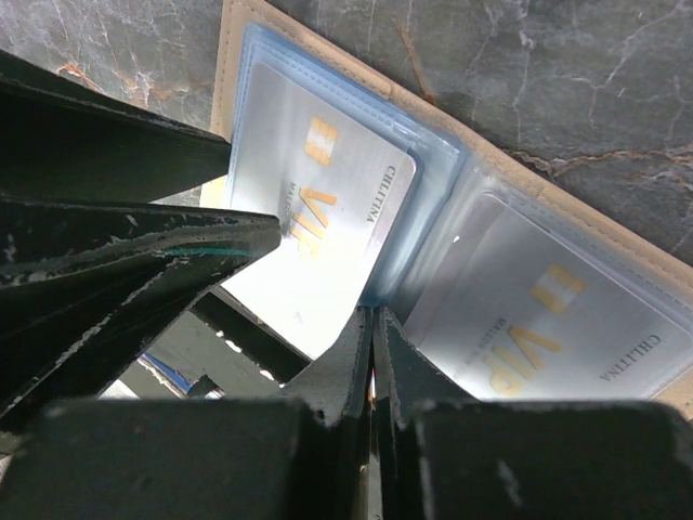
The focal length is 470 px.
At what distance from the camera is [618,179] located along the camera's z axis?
9.5 centimetres

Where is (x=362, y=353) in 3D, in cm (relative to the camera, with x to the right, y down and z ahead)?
(0.4, 2.0, 10.2)

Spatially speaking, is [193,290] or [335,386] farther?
[193,290]

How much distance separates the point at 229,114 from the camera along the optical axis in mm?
151

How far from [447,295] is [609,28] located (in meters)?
0.071

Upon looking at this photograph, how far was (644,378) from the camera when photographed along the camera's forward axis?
10.3 cm

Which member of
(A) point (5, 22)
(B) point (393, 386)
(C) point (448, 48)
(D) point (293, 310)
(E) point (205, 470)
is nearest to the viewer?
(E) point (205, 470)

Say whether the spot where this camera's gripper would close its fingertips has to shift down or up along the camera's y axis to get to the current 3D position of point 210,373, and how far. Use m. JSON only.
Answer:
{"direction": "down", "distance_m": 0.040}

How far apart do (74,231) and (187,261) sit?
33mm

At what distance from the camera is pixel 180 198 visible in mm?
183

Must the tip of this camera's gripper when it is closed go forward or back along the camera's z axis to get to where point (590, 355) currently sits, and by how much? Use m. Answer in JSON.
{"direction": "back", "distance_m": 0.042}

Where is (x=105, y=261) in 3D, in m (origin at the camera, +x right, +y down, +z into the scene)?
(-0.045, 0.000, 0.091)

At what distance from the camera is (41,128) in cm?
10.9

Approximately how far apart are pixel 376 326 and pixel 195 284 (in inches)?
1.99

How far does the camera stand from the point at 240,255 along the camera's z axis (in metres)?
0.133

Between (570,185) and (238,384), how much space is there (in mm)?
183

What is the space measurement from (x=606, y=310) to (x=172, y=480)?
100 mm

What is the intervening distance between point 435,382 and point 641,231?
2.23 inches

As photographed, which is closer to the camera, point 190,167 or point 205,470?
point 205,470

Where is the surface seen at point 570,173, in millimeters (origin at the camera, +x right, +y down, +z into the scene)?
(50, -19, 100)

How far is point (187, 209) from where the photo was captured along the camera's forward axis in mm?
113

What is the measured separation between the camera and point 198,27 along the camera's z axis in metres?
0.146

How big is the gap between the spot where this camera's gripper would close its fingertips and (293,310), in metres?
0.032

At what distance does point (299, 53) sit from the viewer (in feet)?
0.403

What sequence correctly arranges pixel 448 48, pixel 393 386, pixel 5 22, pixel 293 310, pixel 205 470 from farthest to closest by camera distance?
pixel 5 22, pixel 293 310, pixel 448 48, pixel 393 386, pixel 205 470

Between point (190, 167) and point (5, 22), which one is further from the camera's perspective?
point (5, 22)

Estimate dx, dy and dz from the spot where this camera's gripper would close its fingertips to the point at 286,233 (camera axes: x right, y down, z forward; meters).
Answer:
(-0.028, -0.026, 0.000)
